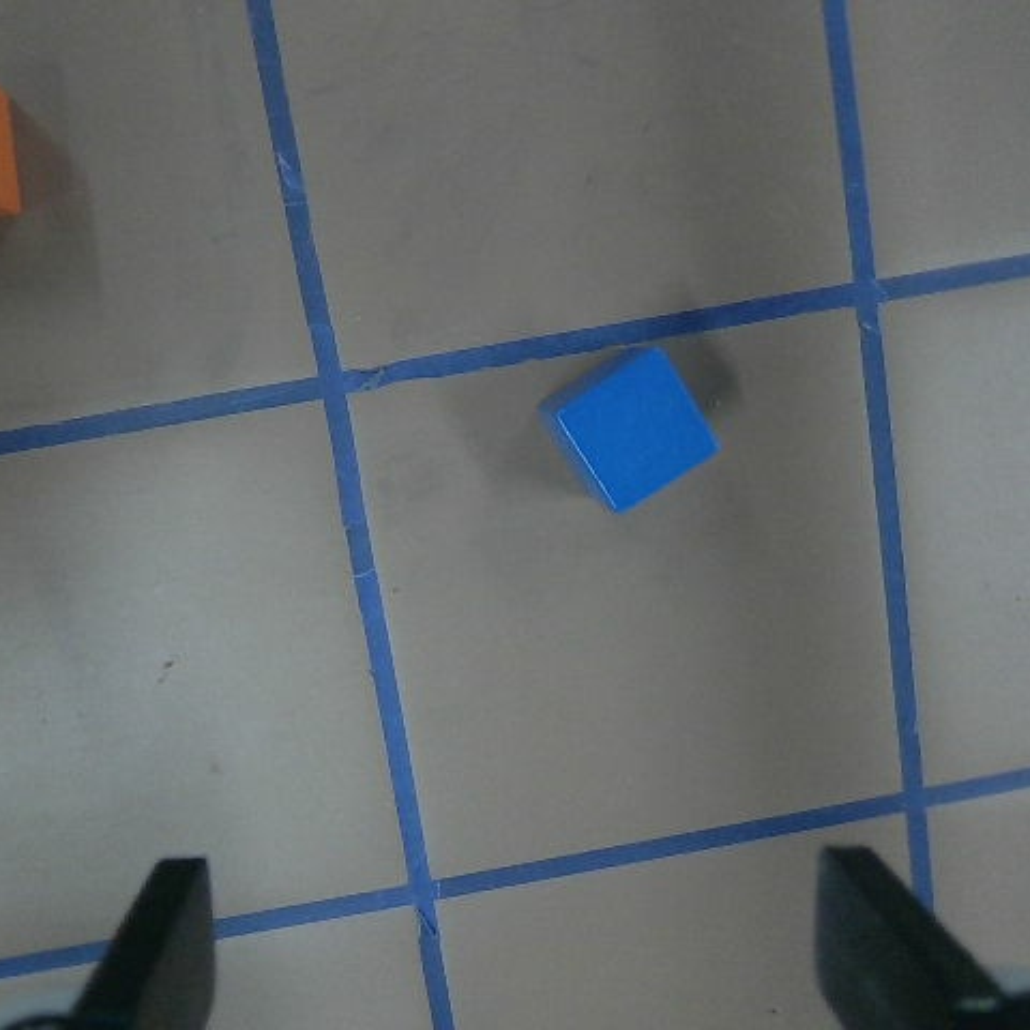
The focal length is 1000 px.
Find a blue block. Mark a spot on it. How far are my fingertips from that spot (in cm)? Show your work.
Where the fingertips would meet: pixel (506, 874), depth ≈ 16.0 cm
Blue block: pixel (627, 423), depth ≈ 39.1 cm
Forward = object depth − fingertip depth = 39.1 − 16.0 = 23.1 cm
Right of the fingertips ≈ 6.4 cm
Down from the fingertips ≈ -9.3 cm
Straight-line distance = √(forward² + right² + down²) = √(23.1² + 6.4² + (-9.3)²) = 25.7 cm
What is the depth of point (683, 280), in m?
0.433
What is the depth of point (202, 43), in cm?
40.9
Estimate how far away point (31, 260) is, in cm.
41.8
